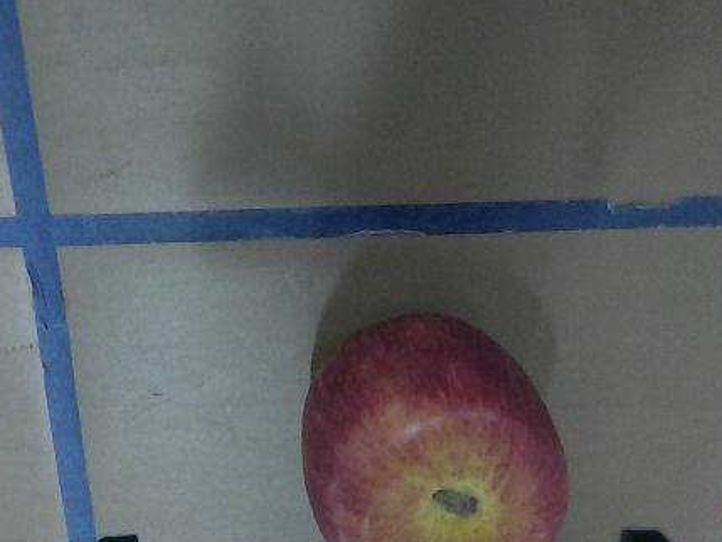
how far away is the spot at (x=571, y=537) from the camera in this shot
29.2 centimetres
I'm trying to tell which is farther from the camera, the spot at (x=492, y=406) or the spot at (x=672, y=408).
the spot at (x=672, y=408)
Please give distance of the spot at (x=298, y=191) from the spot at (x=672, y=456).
16.3 centimetres
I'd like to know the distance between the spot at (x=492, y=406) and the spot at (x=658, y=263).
8.7 centimetres
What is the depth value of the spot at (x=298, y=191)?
23.6 centimetres
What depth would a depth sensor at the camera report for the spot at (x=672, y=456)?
28.2 centimetres
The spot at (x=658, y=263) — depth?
25.5 centimetres
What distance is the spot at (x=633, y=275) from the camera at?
25.6 centimetres
